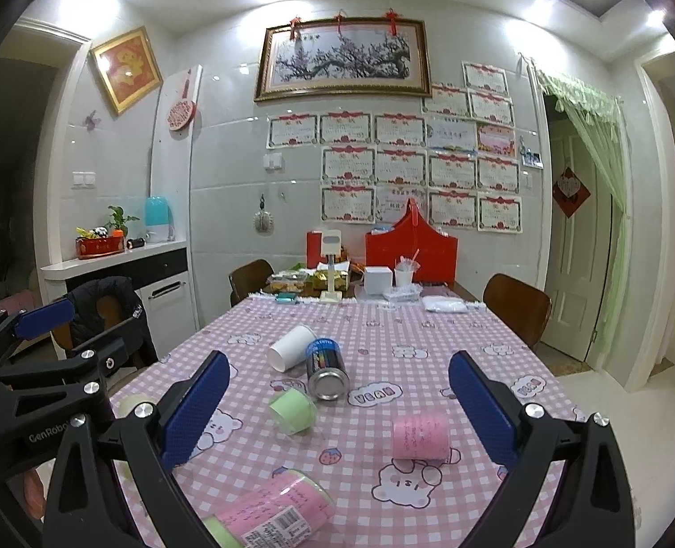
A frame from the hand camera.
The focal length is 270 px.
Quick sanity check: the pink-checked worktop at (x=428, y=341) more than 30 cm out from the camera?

Yes.

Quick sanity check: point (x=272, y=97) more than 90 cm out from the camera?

Yes.

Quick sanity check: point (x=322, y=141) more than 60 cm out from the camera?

Yes.

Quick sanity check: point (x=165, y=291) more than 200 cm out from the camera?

No.

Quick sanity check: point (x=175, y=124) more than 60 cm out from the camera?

Yes.

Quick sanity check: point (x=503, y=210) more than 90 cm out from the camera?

Yes.

